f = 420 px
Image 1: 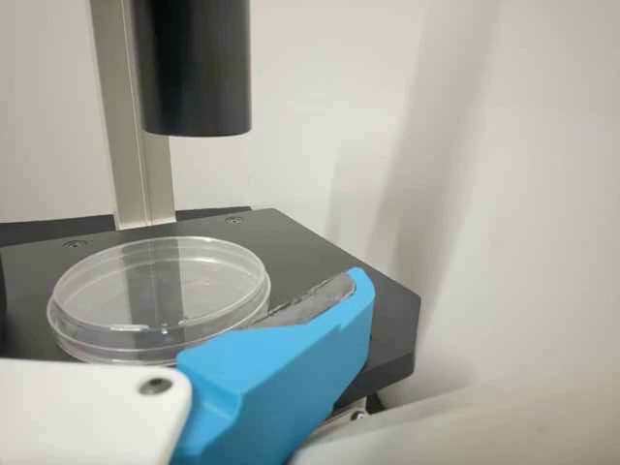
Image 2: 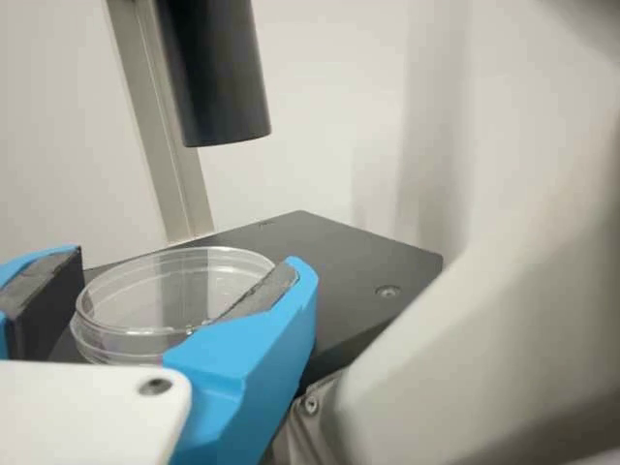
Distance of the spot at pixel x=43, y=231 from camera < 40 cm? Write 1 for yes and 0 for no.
0

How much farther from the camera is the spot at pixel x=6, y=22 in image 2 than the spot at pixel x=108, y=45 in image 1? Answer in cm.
40 cm

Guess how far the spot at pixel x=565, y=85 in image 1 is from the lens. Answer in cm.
Approx. 29 cm

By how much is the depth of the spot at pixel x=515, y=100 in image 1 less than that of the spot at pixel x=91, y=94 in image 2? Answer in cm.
41 cm

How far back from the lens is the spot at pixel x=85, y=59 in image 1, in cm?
Approx. 68 cm

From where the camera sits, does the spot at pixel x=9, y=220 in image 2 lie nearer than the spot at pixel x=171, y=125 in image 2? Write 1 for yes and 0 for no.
0

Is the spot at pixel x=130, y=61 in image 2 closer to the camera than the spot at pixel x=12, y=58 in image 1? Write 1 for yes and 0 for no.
1

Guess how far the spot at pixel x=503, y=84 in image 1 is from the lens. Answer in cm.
Approx. 32 cm

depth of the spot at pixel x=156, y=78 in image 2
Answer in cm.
Approx. 30 cm

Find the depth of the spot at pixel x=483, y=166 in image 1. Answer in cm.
Approx. 34 cm

